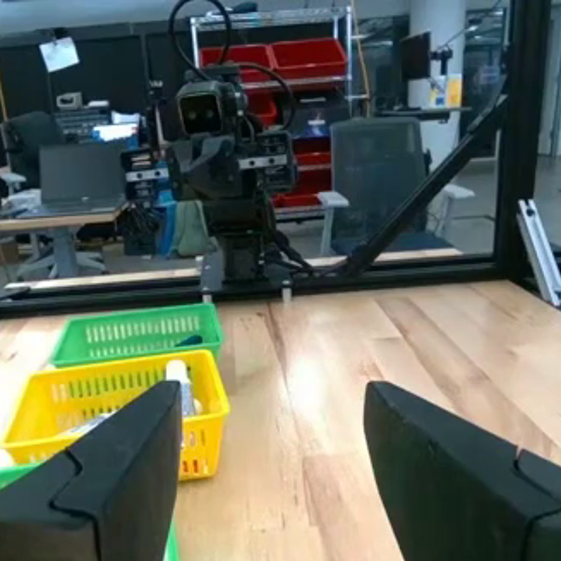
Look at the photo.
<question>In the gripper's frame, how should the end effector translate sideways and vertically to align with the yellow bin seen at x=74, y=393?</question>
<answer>5.4 in left; 6.5 in down</answer>
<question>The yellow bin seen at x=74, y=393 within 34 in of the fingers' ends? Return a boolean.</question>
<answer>true</answer>
